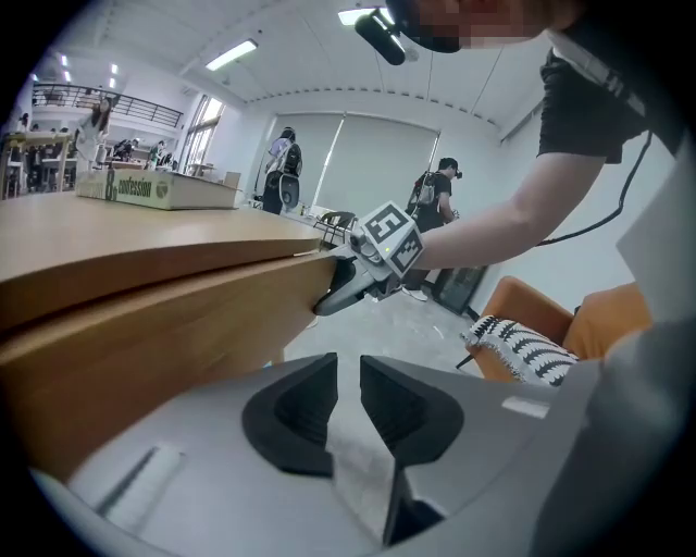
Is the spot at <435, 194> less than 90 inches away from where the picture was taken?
Yes.
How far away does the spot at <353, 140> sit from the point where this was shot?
Roughly 2437 millimeters from the viewpoint.
